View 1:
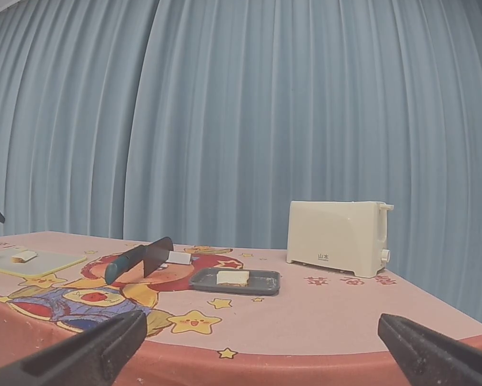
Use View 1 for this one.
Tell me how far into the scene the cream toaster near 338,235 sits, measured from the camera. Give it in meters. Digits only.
0.51
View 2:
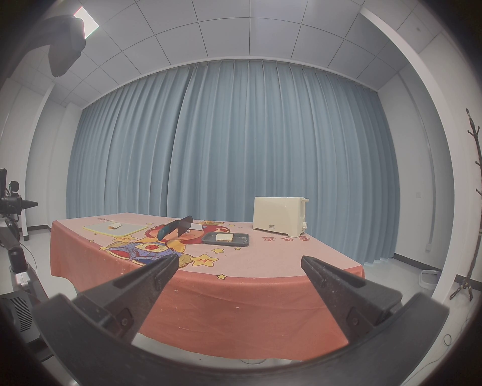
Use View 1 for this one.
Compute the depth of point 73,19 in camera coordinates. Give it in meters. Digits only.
1.55
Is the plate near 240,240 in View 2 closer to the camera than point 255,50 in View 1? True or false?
true
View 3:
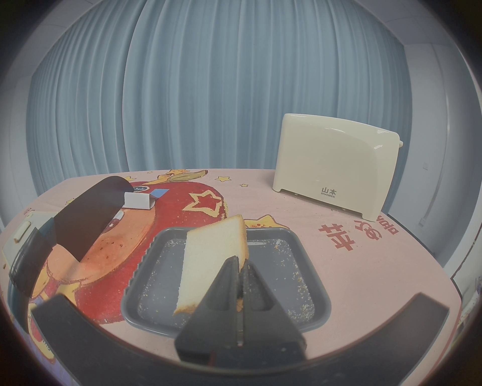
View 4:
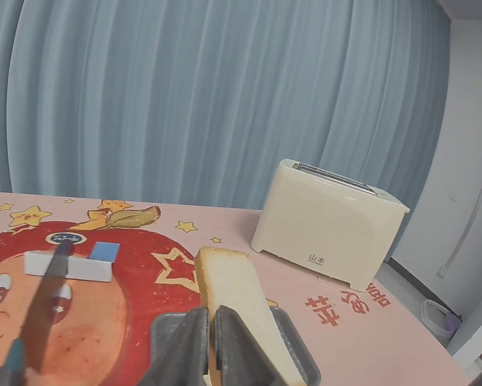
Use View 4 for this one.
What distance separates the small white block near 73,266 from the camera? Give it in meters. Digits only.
0.19
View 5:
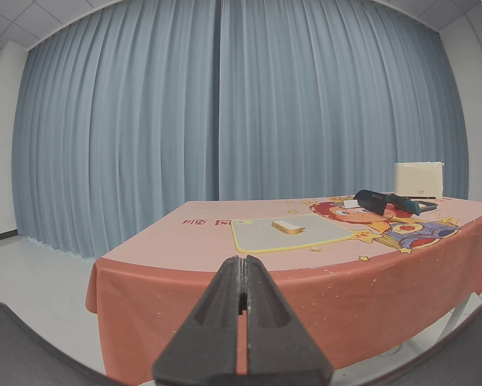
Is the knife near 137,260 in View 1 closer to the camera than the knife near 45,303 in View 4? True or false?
false
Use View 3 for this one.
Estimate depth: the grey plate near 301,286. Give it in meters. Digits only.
0.09
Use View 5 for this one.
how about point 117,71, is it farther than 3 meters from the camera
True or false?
false
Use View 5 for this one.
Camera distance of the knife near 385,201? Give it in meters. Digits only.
0.43
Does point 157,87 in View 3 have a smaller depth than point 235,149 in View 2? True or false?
true
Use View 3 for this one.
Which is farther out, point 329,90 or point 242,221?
point 329,90
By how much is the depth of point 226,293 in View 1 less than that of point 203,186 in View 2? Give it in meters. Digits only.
0.93
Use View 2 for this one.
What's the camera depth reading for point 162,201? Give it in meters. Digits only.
1.30
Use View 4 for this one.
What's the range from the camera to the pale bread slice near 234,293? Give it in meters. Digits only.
0.09
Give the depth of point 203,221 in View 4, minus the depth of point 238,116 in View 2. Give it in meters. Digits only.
-0.92
